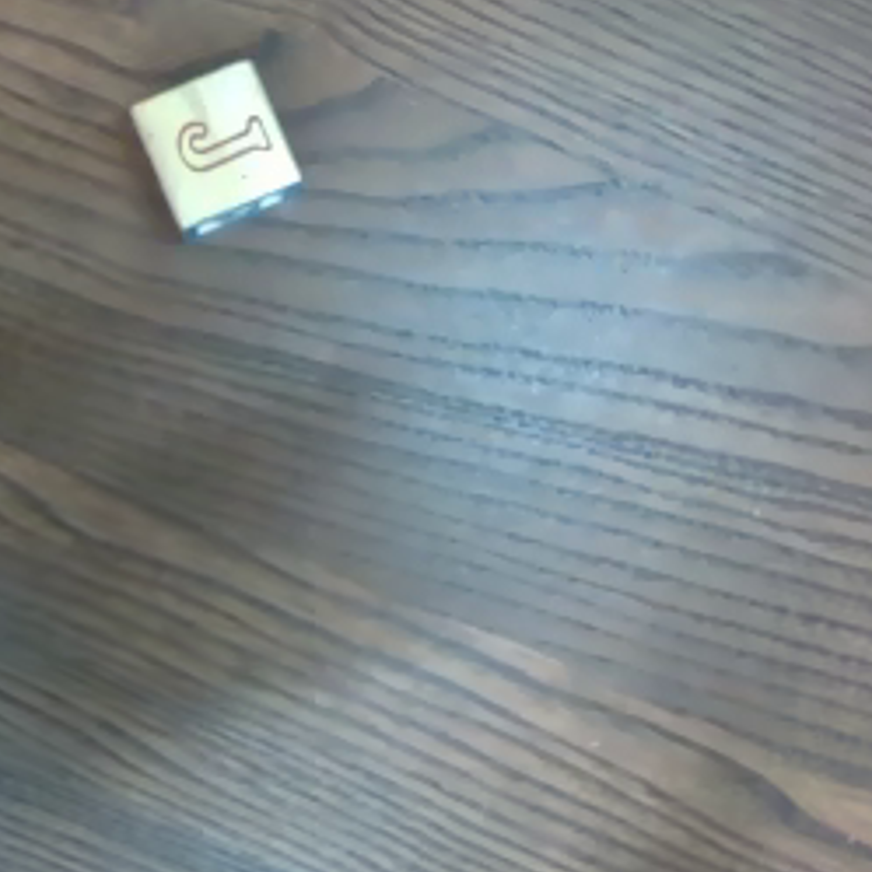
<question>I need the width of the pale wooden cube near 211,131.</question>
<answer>2.9 centimetres</answer>
